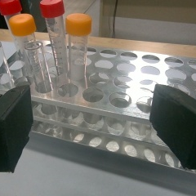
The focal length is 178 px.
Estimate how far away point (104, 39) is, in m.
0.43
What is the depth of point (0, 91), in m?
0.17
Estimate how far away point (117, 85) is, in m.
0.16
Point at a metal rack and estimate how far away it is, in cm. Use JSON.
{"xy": [192, 73], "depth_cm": 17.2}
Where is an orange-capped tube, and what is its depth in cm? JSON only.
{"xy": [78, 24], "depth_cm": 13.5}
